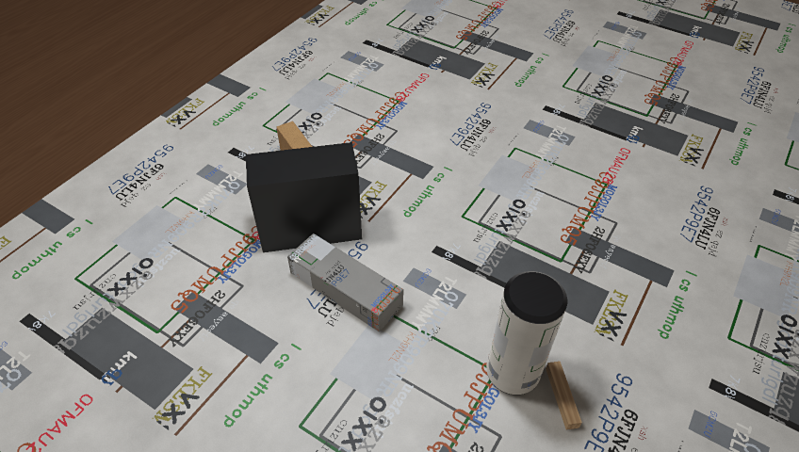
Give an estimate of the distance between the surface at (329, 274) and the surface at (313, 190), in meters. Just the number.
0.090

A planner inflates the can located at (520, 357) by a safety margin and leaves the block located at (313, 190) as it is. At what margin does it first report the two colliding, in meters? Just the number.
0.205

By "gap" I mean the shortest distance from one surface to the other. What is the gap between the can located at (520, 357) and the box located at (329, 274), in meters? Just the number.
0.107

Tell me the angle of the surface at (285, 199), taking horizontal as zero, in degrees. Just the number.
90

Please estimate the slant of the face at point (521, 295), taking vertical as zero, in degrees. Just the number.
90

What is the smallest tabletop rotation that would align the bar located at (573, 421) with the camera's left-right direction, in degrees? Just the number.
82

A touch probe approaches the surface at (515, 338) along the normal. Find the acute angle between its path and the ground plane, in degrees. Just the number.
0

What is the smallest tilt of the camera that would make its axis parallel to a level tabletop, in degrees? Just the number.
48

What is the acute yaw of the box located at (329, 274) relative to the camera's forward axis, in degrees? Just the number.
54

